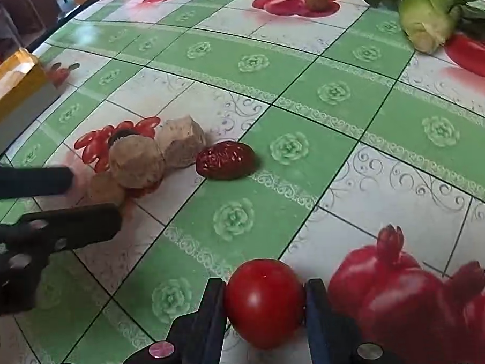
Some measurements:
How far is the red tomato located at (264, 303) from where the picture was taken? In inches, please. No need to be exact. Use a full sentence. The red tomato located at (264, 303) lies at roughly 4 in from the camera.
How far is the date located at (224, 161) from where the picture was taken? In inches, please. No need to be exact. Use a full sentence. The date located at (224, 161) lies at roughly 6 in from the camera.
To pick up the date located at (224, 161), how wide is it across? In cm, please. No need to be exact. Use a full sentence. To fit around the date located at (224, 161), the fingers should spread 2 cm.
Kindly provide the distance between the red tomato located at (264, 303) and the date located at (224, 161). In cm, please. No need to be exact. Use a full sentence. The real-world distance between the red tomato located at (264, 303) and the date located at (224, 161) is approximately 8 cm.
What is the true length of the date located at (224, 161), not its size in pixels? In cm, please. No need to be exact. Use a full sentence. Physically, the date located at (224, 161) is about 3 cm in length.
